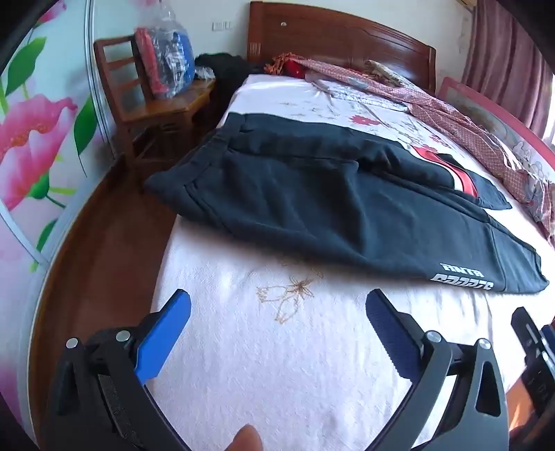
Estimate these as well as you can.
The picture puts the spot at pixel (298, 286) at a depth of 19cm.
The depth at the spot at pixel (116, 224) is 84cm.
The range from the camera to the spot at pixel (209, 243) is 21cm.
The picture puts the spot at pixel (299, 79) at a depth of 95cm.
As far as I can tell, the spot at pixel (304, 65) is 95cm from the camera.
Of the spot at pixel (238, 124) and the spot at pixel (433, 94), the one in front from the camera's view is the spot at pixel (238, 124).
